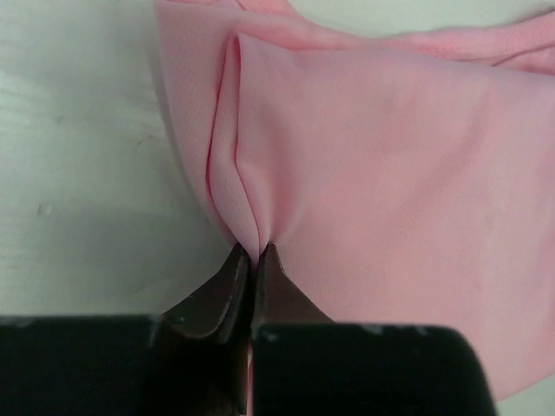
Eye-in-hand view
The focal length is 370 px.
**What's the distance to the spot at pixel (407, 220) from the camera position? (Unit: cm)**
18.0 centimetres

**How far away from the viewer does the spot at pixel (210, 244) sit? (Unit: cm)**
14.7 centimetres

**distance camera the spot at pixel (492, 295)
(Unit: cm)**
22.0 centimetres

**Which object, the spot at pixel (151, 167) or the spot at pixel (188, 316), has more distance to the camera?**
The spot at pixel (151, 167)

**I'm wondering how far the spot at pixel (210, 244) is from the spot at pixel (492, 295). (Unit: cm)**
17.6 centimetres

**the camera and the spot at pixel (361, 150) less than 7 centimetres apart? Return a boolean.**
False

